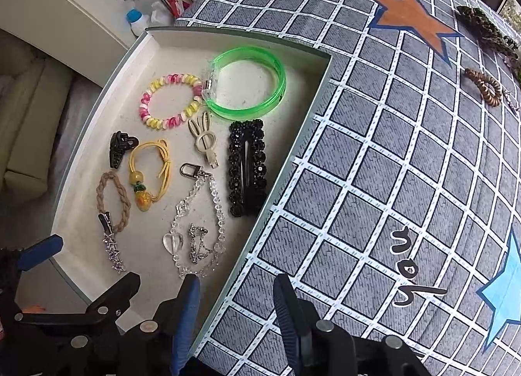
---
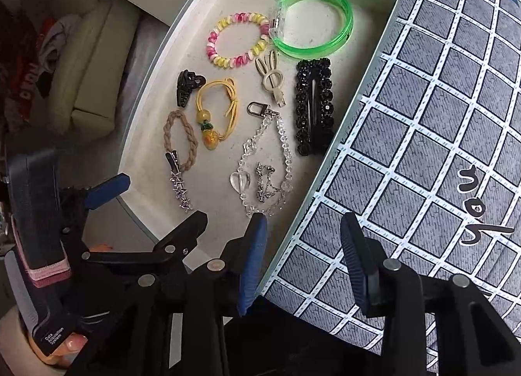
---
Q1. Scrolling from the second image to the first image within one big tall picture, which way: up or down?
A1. Up

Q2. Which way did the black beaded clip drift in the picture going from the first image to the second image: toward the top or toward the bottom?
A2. Toward the top

